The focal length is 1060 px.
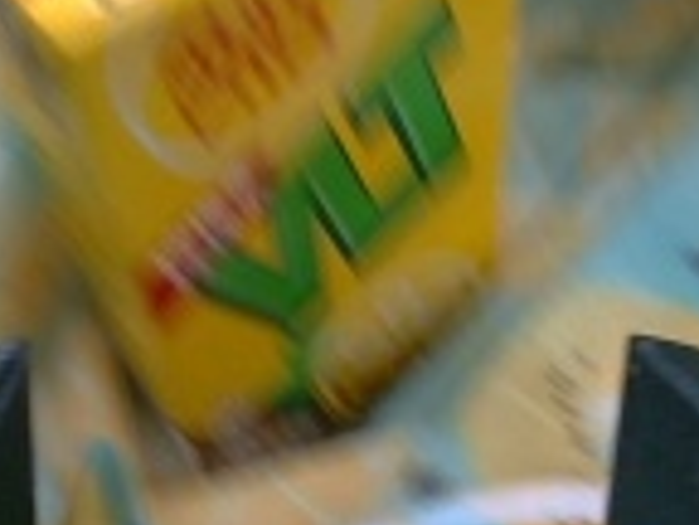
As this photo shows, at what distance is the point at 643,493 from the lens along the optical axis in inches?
3.72

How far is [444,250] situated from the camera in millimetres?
179

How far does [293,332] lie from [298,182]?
3.1cm

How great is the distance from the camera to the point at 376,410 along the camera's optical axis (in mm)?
194

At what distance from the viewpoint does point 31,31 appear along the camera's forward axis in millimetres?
116

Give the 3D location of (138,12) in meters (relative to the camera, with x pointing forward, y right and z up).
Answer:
(0.115, -0.023, 0.027)

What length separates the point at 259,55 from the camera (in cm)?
12.9

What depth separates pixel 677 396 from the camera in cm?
9.0

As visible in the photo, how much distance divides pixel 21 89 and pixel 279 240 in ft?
0.137

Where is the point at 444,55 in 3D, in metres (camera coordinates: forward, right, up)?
(0.149, 0.012, 0.028)

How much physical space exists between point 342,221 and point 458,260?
32 mm

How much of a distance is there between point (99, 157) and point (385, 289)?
65 millimetres

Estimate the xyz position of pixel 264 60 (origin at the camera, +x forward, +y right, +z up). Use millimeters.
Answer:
(130, -11, 24)

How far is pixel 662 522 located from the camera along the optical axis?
0.091 m

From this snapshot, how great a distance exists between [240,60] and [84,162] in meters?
0.022

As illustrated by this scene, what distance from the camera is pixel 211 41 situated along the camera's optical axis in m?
0.123

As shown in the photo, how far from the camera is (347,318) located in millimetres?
174
